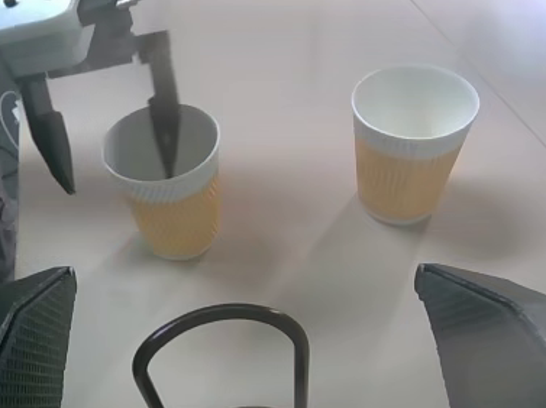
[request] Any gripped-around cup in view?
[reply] yes
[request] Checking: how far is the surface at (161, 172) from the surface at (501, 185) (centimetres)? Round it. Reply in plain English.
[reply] Going straight from the surface at (161, 172) to the surface at (501, 185) covers 24 centimetres.
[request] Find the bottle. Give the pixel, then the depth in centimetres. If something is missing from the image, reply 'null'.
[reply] null
